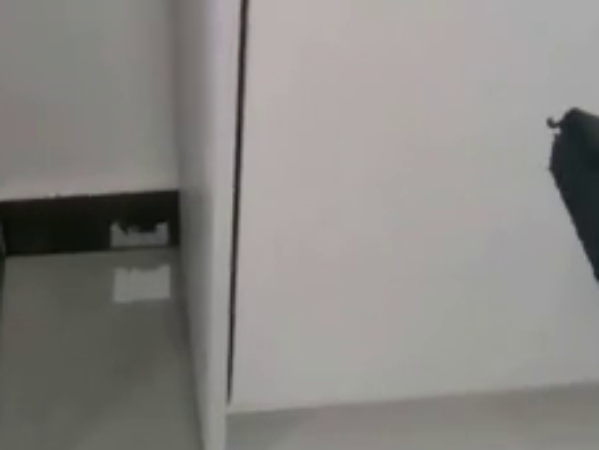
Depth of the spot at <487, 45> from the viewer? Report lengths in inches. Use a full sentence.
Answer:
The spot at <487, 45> sits 15.6 inches from the camera.
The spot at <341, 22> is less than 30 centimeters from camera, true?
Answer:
Nope.
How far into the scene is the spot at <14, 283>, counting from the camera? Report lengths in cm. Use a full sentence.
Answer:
In this image, the depth of the spot at <14, 283> is roughly 80.1 centimeters.
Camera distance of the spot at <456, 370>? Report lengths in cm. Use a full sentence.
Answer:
The depth of the spot at <456, 370> is 59.5 centimeters.
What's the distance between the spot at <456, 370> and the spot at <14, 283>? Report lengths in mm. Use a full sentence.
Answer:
The distance of the spot at <456, 370> from the spot at <14, 283> is about 431 millimeters.
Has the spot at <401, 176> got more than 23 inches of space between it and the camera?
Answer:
Nope.
